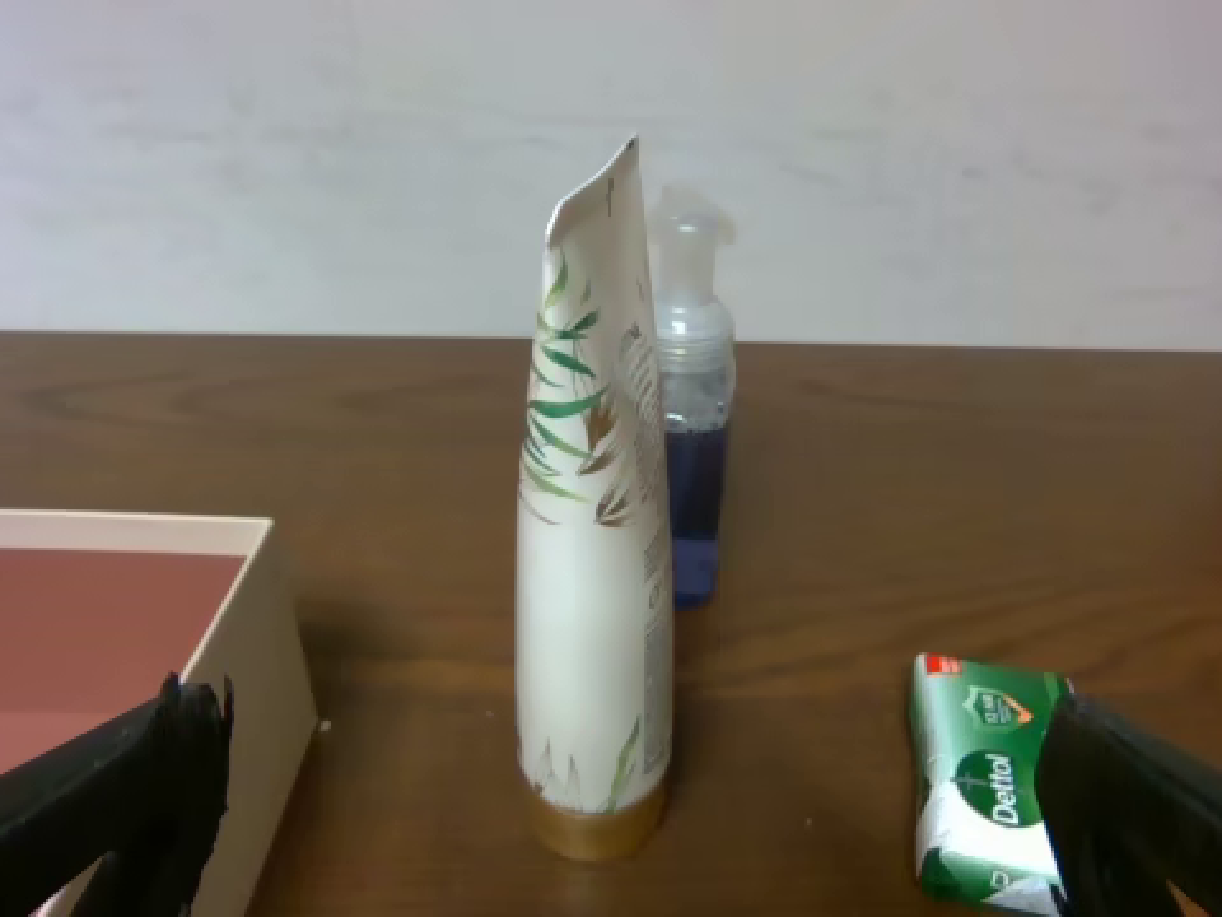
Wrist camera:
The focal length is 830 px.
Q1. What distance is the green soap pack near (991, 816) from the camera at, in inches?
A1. 9.9 inches

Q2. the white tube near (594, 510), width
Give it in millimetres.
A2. 38 millimetres

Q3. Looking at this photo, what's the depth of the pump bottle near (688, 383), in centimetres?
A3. 32.0 centimetres

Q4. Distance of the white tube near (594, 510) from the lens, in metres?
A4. 0.199 metres

